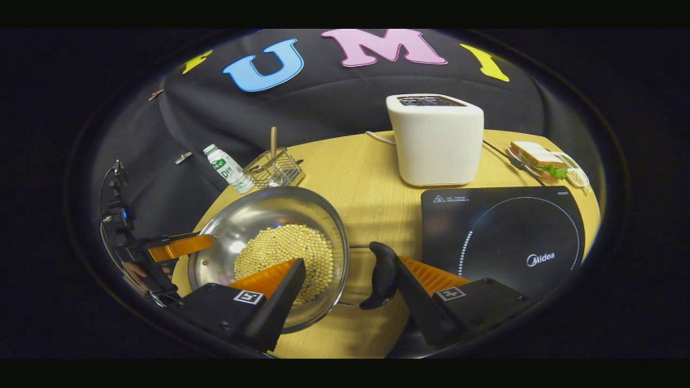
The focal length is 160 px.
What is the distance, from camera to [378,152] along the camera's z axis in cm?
39.4

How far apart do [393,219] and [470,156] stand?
0.535ft

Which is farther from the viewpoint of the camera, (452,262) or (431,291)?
(452,262)

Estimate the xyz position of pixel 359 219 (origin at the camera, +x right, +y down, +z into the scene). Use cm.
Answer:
(2.3, 2.3, 25.9)

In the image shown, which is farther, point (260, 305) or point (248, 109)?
point (248, 109)

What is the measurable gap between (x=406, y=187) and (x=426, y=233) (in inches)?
5.63

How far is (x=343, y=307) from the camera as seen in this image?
15.4 centimetres

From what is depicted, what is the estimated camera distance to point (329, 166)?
0.410 meters

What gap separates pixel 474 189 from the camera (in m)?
0.161

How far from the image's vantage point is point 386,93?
42.6 centimetres

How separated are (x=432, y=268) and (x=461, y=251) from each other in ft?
0.157

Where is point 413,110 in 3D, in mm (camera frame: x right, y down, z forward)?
(78, -125, 140)

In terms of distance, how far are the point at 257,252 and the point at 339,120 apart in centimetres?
60.4

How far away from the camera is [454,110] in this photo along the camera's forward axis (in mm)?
121

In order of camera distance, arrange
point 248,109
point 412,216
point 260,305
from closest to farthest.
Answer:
point 260,305, point 412,216, point 248,109

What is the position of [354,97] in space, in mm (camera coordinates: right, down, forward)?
(36, -460, 466)

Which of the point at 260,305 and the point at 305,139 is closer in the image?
the point at 260,305

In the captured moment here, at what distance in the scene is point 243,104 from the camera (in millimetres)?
461

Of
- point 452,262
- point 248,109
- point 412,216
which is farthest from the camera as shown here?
point 248,109

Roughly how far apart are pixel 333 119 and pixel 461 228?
0.630m

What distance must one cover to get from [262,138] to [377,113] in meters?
0.541

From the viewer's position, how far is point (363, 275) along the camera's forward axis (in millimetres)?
180

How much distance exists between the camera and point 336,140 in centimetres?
53.4
